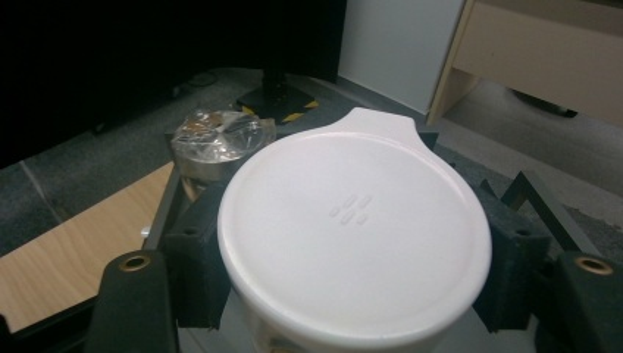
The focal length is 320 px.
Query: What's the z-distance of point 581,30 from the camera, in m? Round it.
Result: Roughly 1.12m.
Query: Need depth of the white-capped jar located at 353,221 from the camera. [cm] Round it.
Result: Roughly 7cm.
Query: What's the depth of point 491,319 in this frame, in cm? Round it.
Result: Roughly 8cm.
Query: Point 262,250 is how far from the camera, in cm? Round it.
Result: Roughly 7cm.
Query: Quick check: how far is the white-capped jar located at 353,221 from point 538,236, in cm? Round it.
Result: Roughly 4cm.
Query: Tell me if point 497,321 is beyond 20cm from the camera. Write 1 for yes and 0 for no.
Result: 0
